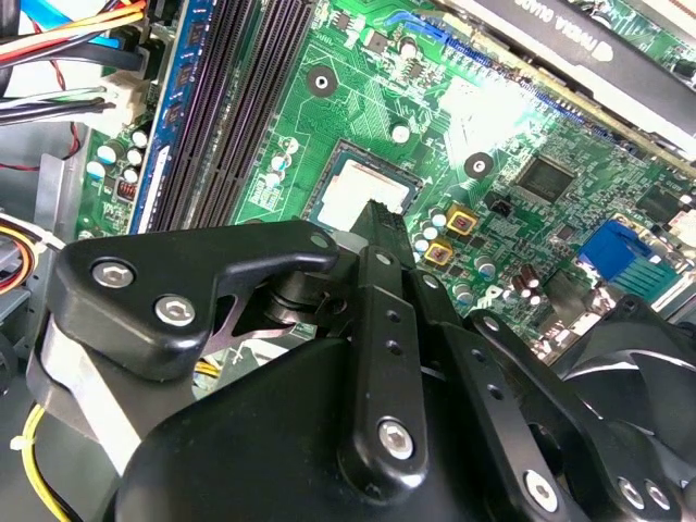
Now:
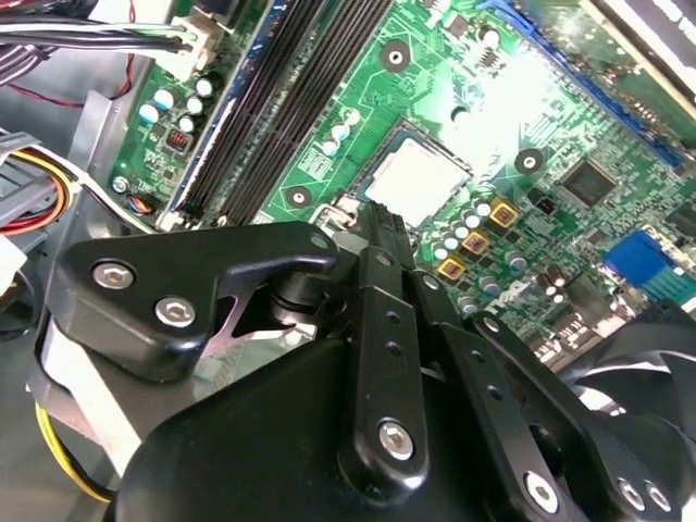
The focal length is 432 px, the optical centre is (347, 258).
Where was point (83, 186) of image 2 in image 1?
[47, 245]
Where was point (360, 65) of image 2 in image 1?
[289, 95]
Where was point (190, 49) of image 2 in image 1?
[114, 106]
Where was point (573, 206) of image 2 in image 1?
[535, 204]
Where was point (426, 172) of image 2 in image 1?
[374, 190]
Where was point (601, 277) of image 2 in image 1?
[581, 272]
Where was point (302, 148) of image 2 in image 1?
[249, 182]
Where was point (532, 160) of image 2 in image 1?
[481, 163]
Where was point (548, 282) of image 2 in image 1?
[522, 284]
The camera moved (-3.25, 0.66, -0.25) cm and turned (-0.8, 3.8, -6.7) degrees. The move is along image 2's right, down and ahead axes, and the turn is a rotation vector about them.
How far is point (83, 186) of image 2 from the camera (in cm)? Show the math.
Same point in image 1: (47, 245)
Lens distortion: small
With the camera's turn undone = (47, 245) rotated by (0.8, -3.8, 6.7) degrees = (6, 200)
Shift in x = 6 - 83 = -77 px
Pixels from centre = 6 - 347 = -341 px
Depth = (focal length · move right - pixels from centre · move ahead) / shift = (432 · (-3.25) - (-341) · (-0.25)) / (-77) = (-1404 - 85.25) / (-77) = -1489.25 / (-77) = 19.3 cm
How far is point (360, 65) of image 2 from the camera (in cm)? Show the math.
Same point in image 1: (289, 95)
Lens distortion: small
With the camera's turn undone = (289, 95) rotated by (0.8, -3.8, 6.7) degrees = (279, 79)
Shift in x = 279 - 360 = -81 px
Pixels from centre = 279 - 347 = -68 px
Depth = (focal length · move right - pixels from centre · move ahead) / shift = (432 · (-3.25) - (-68) · (-0.25)) / (-81) = (-1404 - 17) / (-81) = -1421 / (-81) = 17.5 cm
